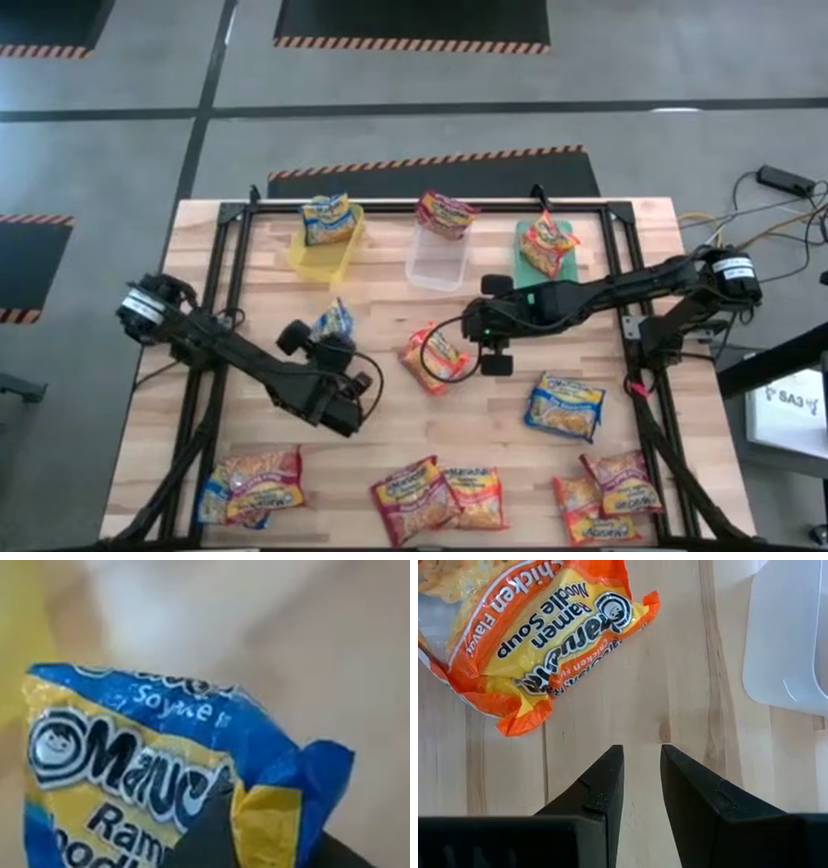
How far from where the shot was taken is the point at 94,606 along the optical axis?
28.6cm

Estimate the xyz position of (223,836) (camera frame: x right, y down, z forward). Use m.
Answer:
(0.003, 0.018, 0.086)

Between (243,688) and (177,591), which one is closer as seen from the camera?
(243,688)

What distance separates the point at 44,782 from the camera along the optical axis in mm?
130

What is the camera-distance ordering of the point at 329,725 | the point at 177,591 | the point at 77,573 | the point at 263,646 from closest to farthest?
1. the point at 329,725
2. the point at 263,646
3. the point at 177,591
4. the point at 77,573

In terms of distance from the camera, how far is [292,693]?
22.2 centimetres

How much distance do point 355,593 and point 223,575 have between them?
62mm

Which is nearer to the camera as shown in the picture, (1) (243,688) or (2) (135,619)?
(1) (243,688)

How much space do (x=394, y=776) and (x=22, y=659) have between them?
0.16 meters

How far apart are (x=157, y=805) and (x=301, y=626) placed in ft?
0.46

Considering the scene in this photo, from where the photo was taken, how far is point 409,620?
219mm

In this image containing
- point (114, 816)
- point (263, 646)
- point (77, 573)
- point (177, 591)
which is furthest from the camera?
point (77, 573)

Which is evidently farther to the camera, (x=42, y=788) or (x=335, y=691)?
(x=335, y=691)

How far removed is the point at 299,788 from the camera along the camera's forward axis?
0.272ft

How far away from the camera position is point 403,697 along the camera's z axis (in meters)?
0.20

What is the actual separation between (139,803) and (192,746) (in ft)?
0.05

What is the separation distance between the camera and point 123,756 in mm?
122

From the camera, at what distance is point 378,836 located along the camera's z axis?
0.18m

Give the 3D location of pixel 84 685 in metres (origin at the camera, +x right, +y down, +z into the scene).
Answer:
(-0.027, -0.006, 0.132)

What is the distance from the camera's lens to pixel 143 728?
0.12m

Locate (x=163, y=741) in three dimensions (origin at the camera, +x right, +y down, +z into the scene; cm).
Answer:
(-0.8, 0.5, 11.8)

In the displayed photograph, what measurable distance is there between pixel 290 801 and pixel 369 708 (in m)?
0.13
